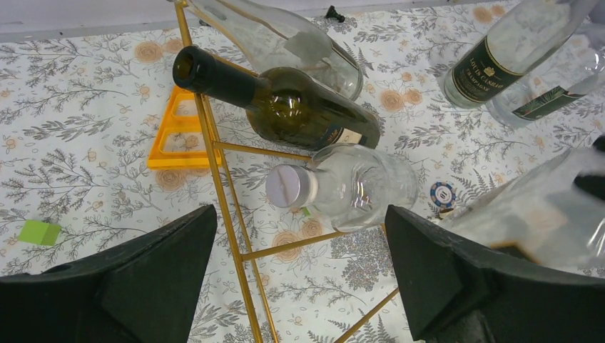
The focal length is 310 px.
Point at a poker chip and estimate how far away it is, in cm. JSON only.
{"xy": [441, 192], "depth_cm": 46.8}
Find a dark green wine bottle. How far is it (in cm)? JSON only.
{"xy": [303, 117], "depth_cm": 28.2}
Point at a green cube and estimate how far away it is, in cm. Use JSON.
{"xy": [38, 231], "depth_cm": 35.1}
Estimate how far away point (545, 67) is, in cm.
42.2
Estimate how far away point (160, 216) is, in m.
0.400
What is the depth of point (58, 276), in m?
0.064
